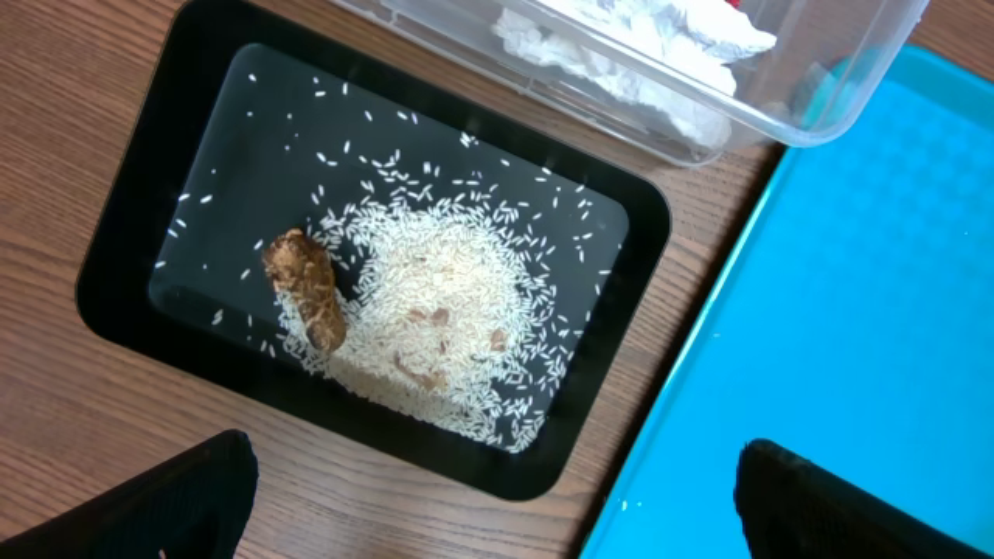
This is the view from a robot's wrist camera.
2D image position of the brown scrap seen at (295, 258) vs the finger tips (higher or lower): higher
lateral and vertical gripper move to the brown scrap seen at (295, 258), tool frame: left: 10.8 cm and down: 3.6 cm
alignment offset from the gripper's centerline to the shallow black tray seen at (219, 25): left: 14.5 cm and up: 7.7 cm
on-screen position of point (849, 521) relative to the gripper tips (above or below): below
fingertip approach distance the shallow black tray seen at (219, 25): 22.1 cm
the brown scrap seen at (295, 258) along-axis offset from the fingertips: 17.7 cm
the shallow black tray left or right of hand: left
